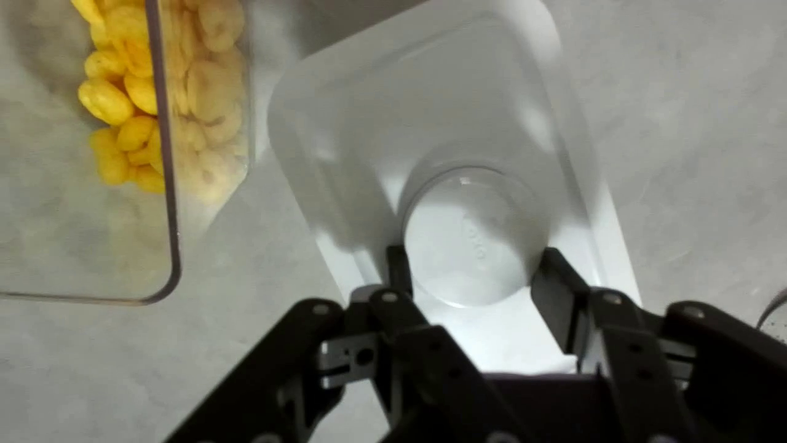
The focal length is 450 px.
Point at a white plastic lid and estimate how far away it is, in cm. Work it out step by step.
Location: (476, 234)
Endpoints: (408, 210), (537, 265)
Span in pixels = √((537 - 408)² + (265 - 210)²) = 140 px
Physical span ≈ 5.0 cm
Depth = focal length · physical span / span in pixels = 450 · 5.0 / 140 = 16.1 cm
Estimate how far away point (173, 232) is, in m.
0.167
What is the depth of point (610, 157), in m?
0.331
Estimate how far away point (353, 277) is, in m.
0.175
